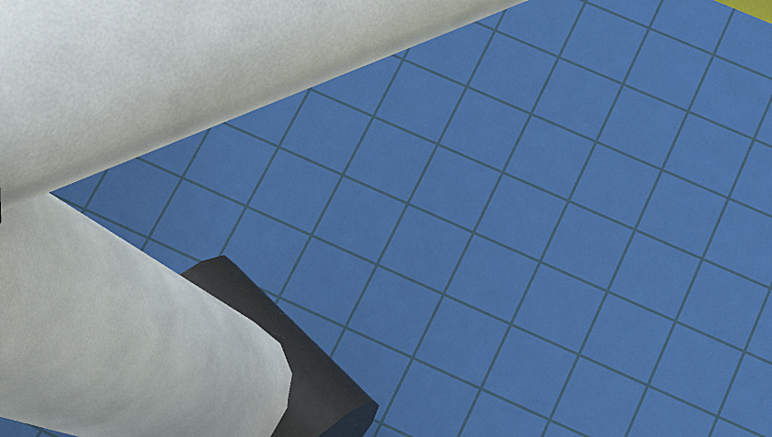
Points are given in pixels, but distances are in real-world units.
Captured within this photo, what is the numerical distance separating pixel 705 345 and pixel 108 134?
1.821ft

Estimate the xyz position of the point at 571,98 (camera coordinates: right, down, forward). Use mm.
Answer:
(92, -59, 884)

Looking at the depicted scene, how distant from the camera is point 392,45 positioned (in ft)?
1.230

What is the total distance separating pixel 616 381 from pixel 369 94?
18.7 centimetres

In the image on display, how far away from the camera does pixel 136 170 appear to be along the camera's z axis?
0.866 metres

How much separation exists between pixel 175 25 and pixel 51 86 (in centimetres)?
2.7

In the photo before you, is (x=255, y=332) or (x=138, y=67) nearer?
(x=138, y=67)

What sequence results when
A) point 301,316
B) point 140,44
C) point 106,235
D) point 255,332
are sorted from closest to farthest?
1. point 140,44
2. point 106,235
3. point 255,332
4. point 301,316

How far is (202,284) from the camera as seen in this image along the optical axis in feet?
2.148

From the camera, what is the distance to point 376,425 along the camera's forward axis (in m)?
0.820

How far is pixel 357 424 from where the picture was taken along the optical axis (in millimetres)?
666

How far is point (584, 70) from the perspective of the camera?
890 mm

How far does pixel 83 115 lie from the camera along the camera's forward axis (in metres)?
0.317

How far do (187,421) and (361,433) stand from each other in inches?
6.23

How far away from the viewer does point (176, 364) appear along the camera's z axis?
0.498 m

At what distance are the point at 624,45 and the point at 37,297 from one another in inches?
21.76

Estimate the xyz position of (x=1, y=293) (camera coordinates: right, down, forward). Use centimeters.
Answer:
(-8.0, 1.6, 37.1)

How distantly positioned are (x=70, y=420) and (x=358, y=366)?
371 mm

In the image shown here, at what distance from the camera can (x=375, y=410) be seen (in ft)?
2.207

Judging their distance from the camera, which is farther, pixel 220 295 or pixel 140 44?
pixel 220 295

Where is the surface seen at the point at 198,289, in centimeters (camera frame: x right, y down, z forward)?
(-5.9, 2.2, 56.0)

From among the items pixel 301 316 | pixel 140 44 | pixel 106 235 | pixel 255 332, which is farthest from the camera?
pixel 301 316
